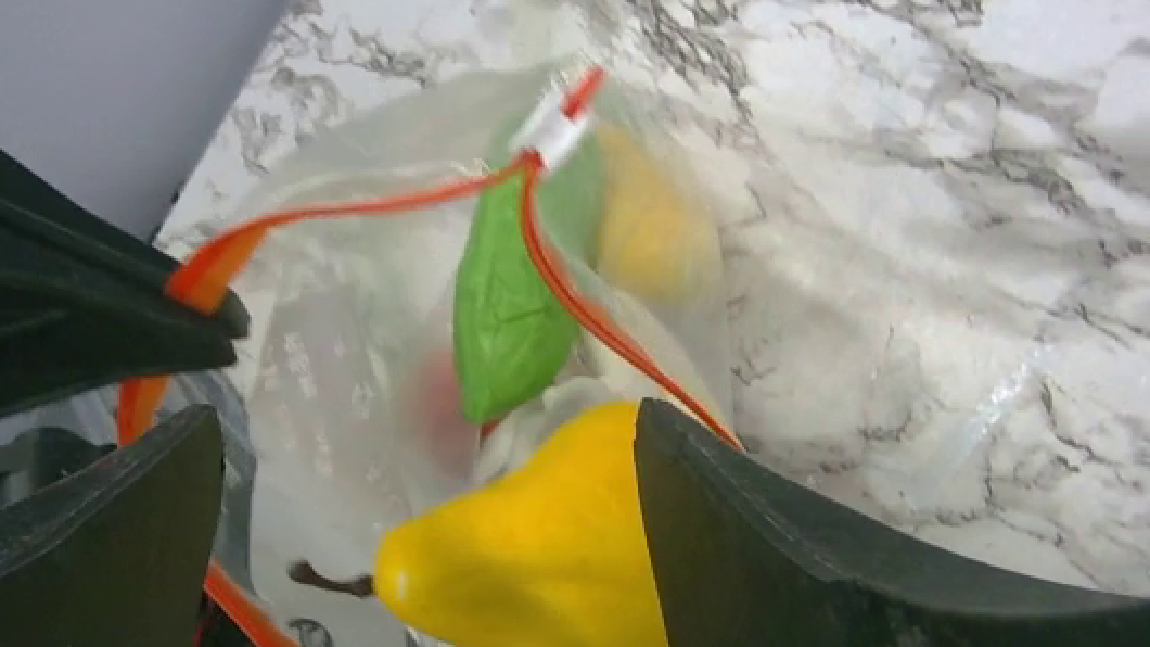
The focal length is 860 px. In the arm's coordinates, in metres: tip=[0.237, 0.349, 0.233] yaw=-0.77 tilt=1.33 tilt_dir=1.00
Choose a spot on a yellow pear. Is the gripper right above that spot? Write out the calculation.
Yellow pear: at (526, 572)
Going straight down, the gripper lands at: (564, 466)
Error right in the image ≈ -0.009 m
Error up in the image ≈ -0.021 m
Image right, in the arm's axes = (cos(yaw), sin(yaw)) = (cos(-0.77), sin(-0.77)) = (0.718, -0.696)
Image up, in the arm's axes = (-sin(yaw), cos(yaw)) = (0.696, 0.718)
Move = error right × image right + error up × image up = -0.009 × (0.718, -0.696) + (-0.021) × (0.696, 0.718) = (-0.021, -0.009) m
Goal = tip + move = (0.237, 0.349) + (-0.021, -0.009) = (0.216, 0.340) m
Length of the move = √((-0.021)² + (-0.009)²) = 0.023 m
Lined up (within 0.02 m)? 0.023 ≥ 0.02, so no
